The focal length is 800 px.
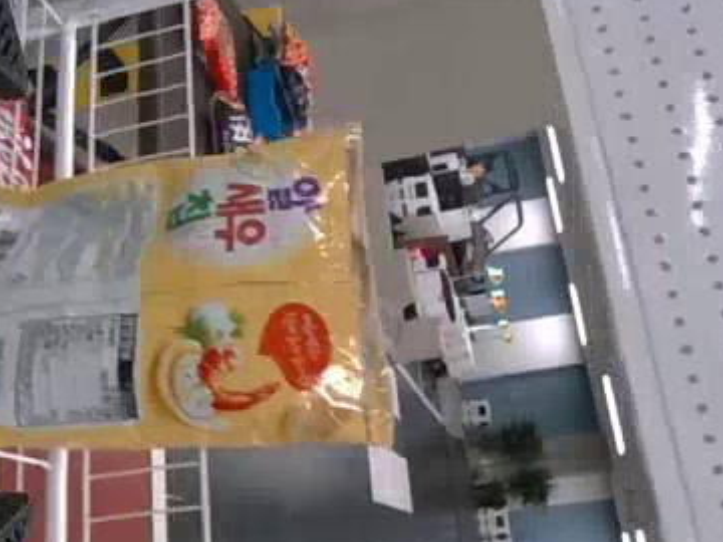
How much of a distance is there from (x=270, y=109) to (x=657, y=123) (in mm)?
1278

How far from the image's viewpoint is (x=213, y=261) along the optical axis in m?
0.415

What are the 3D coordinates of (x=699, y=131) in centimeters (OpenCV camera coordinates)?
(19.3, -8.0, 45.7)

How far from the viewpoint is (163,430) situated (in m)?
0.397

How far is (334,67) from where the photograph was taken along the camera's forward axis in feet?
7.092

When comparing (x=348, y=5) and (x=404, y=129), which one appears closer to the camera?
(x=348, y=5)

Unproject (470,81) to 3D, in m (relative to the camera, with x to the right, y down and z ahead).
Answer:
(0.305, -0.532, 2.241)

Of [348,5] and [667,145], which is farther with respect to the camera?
[348,5]

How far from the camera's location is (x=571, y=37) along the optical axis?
19.44 inches

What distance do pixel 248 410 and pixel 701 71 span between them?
325 millimetres

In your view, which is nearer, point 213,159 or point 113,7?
point 213,159

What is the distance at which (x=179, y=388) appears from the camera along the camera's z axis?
1.289ft

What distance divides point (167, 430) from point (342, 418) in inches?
3.50

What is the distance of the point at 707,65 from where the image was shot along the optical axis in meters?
0.468

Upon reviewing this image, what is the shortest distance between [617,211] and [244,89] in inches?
52.71

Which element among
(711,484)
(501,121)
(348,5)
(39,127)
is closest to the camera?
(711,484)

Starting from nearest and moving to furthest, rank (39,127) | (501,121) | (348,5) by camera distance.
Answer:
(39,127) → (348,5) → (501,121)

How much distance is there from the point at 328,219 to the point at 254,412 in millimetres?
110

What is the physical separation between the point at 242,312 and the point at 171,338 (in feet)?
0.124

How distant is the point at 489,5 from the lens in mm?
1971

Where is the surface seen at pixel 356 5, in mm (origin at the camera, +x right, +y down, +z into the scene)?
(-13, -655, 1962)

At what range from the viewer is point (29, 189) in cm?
52.1

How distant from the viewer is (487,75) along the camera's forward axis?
7.307ft
